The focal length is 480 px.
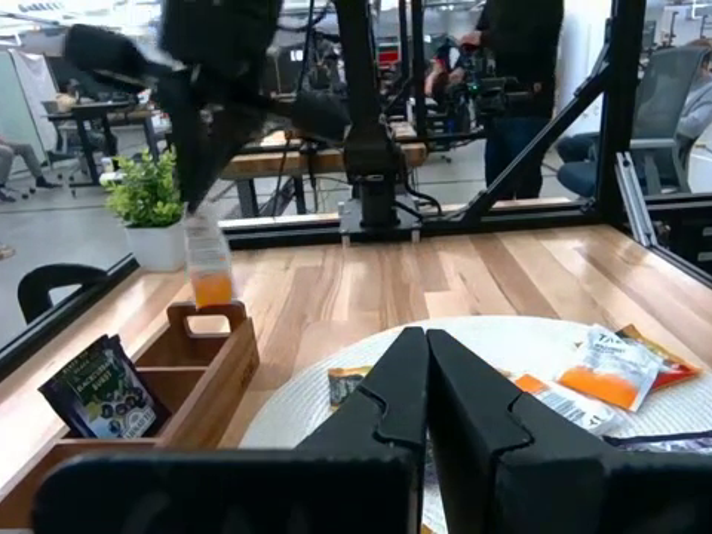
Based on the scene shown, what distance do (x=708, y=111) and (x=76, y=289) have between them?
195.9 cm

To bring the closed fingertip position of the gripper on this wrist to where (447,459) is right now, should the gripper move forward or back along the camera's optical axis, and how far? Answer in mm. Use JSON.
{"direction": "back", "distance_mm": 26}

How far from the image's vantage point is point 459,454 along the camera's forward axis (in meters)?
0.075

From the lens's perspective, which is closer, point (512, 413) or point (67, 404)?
point (512, 413)

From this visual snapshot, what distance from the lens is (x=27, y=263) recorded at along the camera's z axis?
10.517ft

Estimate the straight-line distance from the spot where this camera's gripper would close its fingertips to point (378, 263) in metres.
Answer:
0.566

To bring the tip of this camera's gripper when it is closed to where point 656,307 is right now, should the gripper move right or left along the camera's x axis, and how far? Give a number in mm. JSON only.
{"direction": "right", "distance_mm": 302}

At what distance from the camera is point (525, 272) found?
0.601 meters

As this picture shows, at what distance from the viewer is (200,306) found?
1.402ft

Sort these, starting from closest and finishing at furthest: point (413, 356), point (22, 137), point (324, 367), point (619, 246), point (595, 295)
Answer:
1. point (413, 356)
2. point (324, 367)
3. point (595, 295)
4. point (619, 246)
5. point (22, 137)

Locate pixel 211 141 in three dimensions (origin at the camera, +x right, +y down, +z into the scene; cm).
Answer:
(-10.2, -8.9, 34.7)

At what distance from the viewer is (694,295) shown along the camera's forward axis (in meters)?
0.502

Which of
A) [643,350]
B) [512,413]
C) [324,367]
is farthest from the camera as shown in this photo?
[324,367]

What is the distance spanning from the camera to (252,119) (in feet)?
1.169

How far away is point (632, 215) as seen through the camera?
2.140ft

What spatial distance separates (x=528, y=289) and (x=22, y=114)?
192.82 inches

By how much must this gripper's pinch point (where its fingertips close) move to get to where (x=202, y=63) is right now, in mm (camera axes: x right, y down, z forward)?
(-118, -154, 214)

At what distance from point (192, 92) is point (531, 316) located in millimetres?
376

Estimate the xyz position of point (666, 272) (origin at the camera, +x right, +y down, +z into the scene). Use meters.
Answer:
(0.383, 0.006, 0.563)

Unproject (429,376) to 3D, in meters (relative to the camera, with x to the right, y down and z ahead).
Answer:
(0.013, 0.019, 0.084)

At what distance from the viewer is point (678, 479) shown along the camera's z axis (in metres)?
0.034

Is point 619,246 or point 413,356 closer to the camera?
point 413,356

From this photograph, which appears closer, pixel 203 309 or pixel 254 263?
pixel 203 309

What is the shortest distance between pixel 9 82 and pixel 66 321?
15.166 ft

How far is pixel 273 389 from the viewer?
1.405 feet

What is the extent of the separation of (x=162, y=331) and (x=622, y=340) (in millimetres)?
404

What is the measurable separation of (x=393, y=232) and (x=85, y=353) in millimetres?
491
